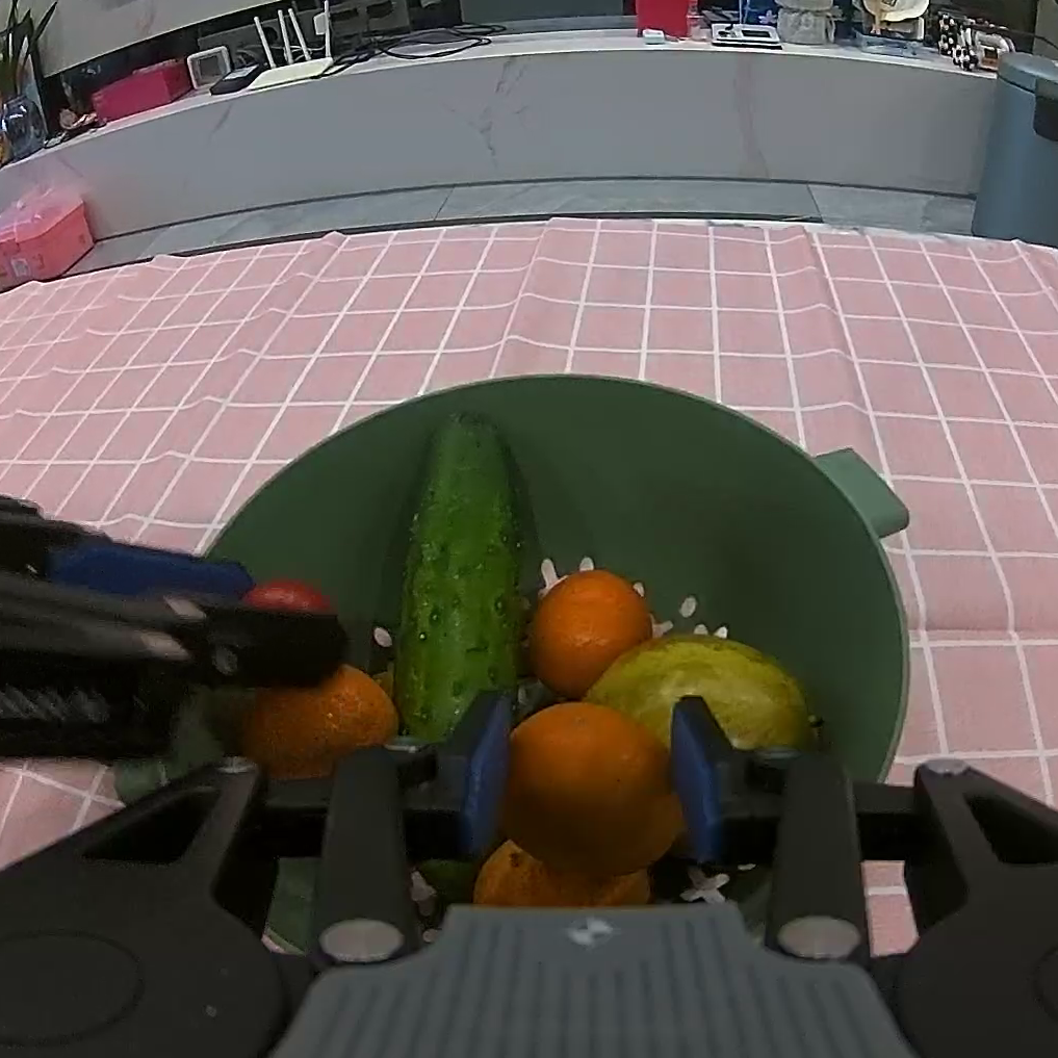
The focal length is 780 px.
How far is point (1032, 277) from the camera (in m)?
0.455
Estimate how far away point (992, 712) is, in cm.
24.5
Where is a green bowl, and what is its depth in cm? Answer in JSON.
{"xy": [708, 444], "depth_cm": 24.4}
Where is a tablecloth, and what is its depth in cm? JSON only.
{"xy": [813, 298], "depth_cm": 43.6}
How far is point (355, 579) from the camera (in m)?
0.254
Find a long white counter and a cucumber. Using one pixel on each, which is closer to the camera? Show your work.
Long white counter: at (499, 101), depth ≈ 146.0 cm
Cucumber: at (463, 579), depth ≈ 22.2 cm
Depths: 22.2 < 146.0
Closer: cucumber
